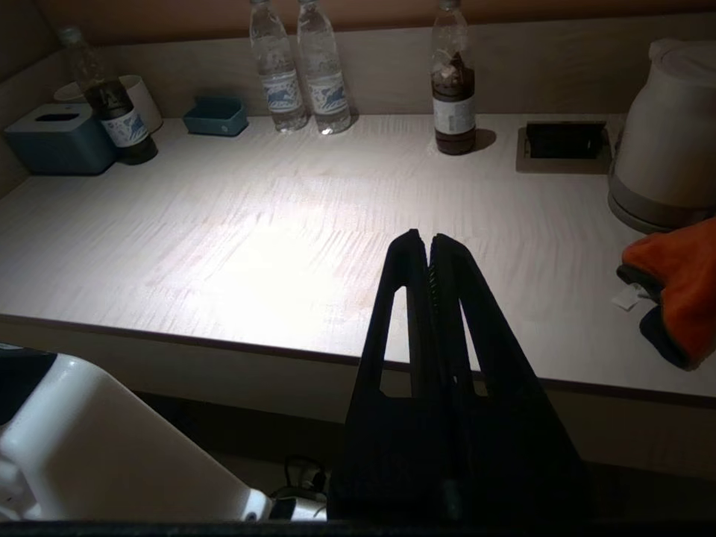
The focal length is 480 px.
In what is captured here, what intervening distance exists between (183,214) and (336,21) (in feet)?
1.346

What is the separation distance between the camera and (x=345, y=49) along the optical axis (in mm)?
821

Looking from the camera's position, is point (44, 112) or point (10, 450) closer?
point (10, 450)

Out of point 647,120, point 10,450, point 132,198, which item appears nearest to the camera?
point 10,450

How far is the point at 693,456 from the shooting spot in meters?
0.483

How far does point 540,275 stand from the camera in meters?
0.552

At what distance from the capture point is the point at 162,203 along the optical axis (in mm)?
801

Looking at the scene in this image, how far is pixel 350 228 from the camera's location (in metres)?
0.673

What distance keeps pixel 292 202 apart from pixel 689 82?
52.4 cm

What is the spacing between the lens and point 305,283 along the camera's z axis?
0.612 metres

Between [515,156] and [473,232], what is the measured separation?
0.598ft

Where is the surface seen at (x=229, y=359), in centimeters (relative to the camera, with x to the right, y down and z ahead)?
(-15.4, 10.9, 59.1)

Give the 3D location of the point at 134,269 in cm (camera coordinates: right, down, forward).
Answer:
(-31.0, 0.2, 69.3)

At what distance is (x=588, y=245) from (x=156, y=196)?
2.212 ft

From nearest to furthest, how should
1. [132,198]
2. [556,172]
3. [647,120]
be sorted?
[647,120] < [556,172] < [132,198]

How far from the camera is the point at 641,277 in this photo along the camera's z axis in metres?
0.500

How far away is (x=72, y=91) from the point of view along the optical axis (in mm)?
981

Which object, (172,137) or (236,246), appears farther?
(172,137)

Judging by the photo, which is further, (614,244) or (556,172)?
(556,172)

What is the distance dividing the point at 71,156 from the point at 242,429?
788mm

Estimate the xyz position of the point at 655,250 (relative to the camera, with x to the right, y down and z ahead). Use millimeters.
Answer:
(318, -19, 488)

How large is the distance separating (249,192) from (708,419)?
0.672 m

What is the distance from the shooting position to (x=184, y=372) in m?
0.649
